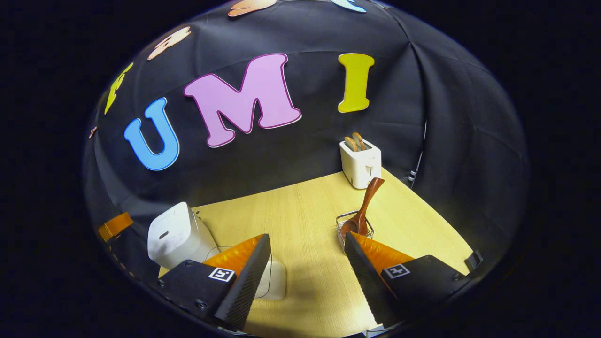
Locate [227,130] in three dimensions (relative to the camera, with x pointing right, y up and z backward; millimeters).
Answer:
(-254, 167, -456)

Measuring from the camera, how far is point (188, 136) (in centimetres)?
42.2

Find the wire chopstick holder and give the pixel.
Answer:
[354,225]

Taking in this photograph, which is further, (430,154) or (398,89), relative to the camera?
(430,154)

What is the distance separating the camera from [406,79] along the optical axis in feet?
1.403

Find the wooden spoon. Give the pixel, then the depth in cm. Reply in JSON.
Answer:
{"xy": [364, 206], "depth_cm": 33.1}

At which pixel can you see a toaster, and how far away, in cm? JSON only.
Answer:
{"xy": [360, 162], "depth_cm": 51.1}

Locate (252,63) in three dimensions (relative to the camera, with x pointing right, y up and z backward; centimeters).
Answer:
(-14.8, 38.0, -32.3)

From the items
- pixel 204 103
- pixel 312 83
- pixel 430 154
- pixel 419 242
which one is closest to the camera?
pixel 419 242

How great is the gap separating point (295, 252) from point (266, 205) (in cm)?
29.0

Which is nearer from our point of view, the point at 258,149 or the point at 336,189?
the point at 258,149

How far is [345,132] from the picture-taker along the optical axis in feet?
2.033

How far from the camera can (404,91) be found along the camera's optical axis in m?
0.469

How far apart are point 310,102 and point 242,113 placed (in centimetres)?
23.7

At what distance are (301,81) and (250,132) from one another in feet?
0.869

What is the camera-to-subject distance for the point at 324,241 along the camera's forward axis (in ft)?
1.330

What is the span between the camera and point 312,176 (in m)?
0.725

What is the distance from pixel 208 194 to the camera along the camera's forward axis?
64.4 cm

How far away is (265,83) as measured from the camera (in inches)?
15.09

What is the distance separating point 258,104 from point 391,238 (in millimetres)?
616
